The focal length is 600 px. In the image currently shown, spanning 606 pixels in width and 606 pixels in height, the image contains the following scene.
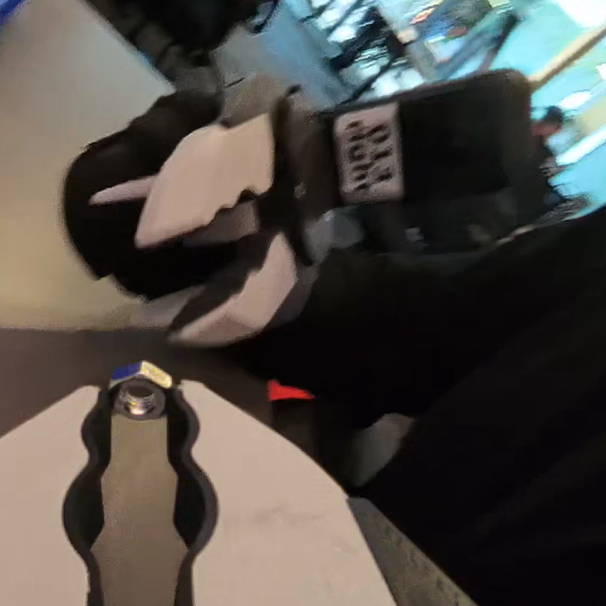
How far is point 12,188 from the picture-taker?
0.394m

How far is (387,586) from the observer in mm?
78

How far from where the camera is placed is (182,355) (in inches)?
17.36

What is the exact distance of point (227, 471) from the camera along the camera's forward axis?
9.6cm

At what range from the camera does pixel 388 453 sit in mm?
612

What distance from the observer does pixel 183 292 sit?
0.278 meters

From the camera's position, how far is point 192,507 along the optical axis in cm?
9.5

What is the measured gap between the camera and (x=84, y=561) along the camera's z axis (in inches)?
2.86
